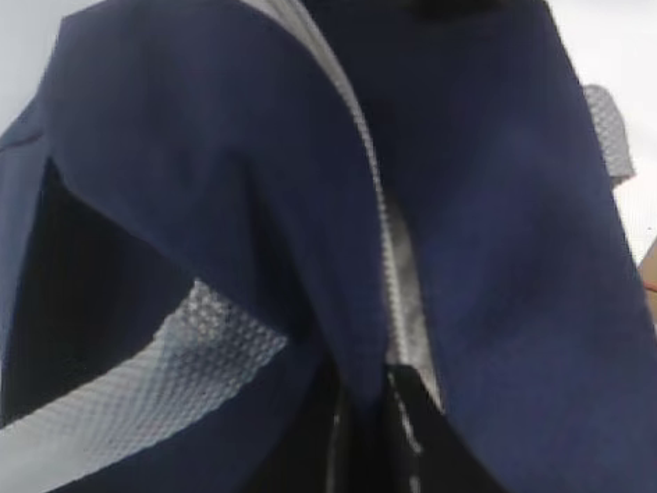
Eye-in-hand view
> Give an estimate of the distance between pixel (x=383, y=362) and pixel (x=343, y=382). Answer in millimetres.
9 millimetres
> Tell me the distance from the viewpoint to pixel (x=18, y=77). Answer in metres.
0.319 metres
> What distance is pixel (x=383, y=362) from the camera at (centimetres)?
11.1 centimetres
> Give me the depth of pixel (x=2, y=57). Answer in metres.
0.318 metres
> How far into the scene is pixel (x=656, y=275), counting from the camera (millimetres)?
1200 millimetres
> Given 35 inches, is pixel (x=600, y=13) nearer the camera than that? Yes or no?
yes
